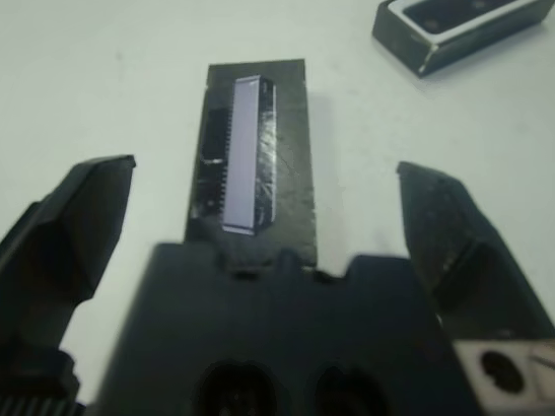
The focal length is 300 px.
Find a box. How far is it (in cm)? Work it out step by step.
Location: (253, 202)
Opposite edges: (195, 169), (311, 163)
Size in the image = √((311 − 195)² + (169 − 163)²) = 116 px
Real size ≈ 5.1 cm
Depth = focal length × real size / size in the image = 300 × 5.1 / 116 = 13.2 cm
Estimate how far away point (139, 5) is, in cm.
23.4
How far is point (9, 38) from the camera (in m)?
0.232
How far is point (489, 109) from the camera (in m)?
0.163
